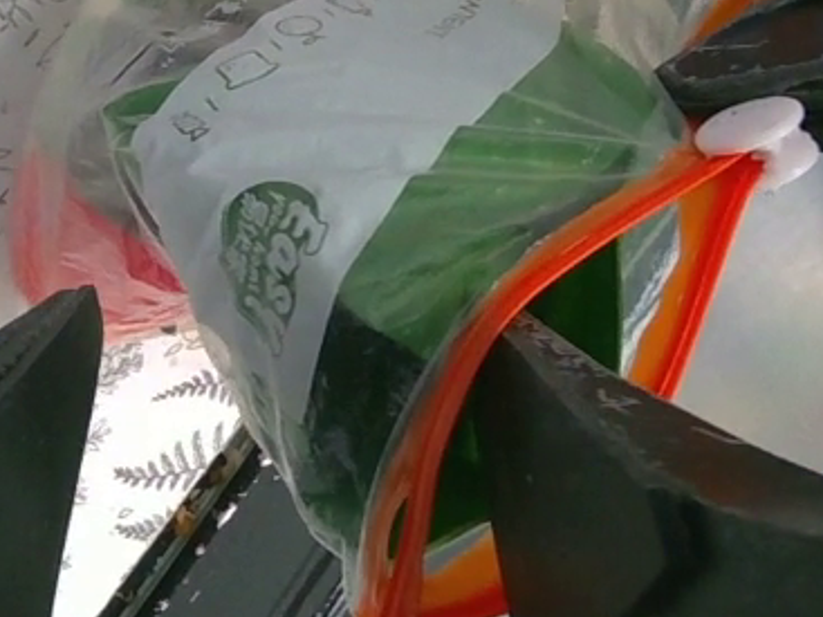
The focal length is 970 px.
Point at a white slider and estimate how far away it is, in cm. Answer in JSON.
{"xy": [752, 129], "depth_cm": 14.5}
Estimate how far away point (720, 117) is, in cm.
14.9
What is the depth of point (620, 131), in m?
0.151
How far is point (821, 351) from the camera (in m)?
0.527
